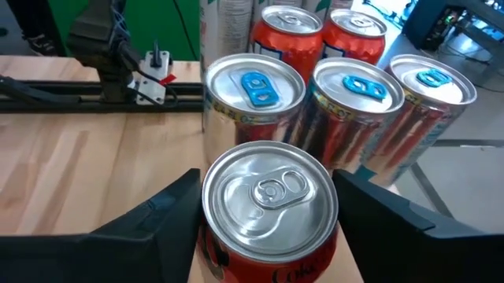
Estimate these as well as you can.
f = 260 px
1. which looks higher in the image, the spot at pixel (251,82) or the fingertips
The spot at pixel (251,82)
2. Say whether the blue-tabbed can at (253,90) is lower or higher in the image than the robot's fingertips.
Higher
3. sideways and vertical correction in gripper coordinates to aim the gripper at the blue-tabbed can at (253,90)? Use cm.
left: 0.9, up: 3.3
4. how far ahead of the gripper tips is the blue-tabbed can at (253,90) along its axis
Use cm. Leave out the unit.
3.1
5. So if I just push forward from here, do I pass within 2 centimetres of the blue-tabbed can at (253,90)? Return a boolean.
False
